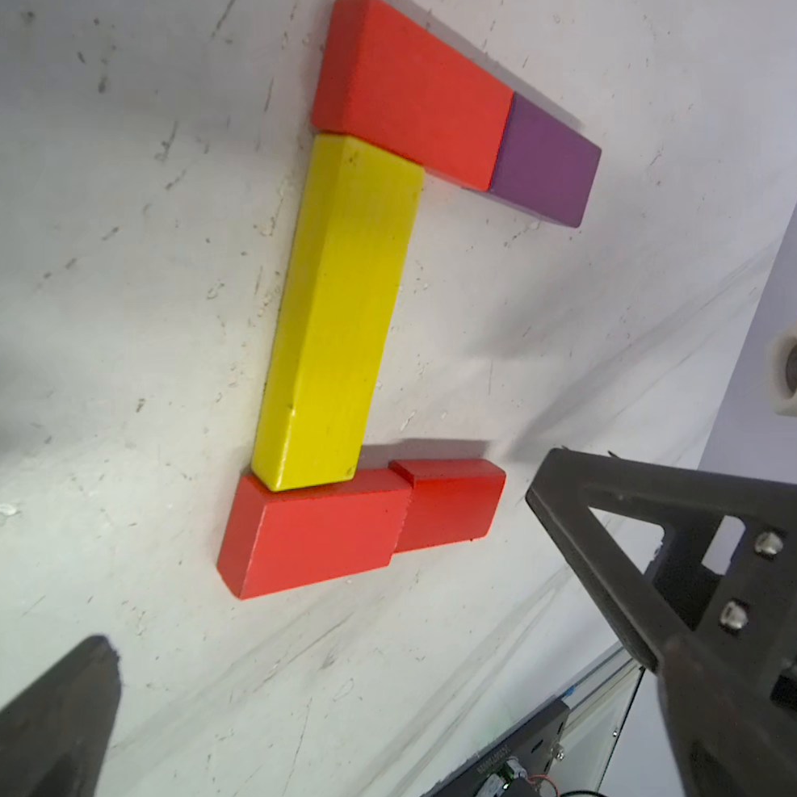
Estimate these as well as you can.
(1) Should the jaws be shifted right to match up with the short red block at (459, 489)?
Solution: yep
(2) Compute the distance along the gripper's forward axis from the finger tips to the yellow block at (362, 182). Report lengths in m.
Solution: 0.079 metres
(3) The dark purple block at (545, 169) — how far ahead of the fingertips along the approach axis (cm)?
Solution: 13.1 centimetres
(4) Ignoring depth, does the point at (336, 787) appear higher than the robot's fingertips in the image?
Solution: nope
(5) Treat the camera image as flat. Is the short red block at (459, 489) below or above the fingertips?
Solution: above
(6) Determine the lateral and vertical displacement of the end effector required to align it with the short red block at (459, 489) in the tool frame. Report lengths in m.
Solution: right: 0.025 metres, down: 0.050 metres
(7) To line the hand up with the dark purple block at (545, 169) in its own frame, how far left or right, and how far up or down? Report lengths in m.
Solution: right: 0.051 metres, up: 0.058 metres
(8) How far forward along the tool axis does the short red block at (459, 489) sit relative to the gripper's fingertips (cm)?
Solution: 10.6 centimetres
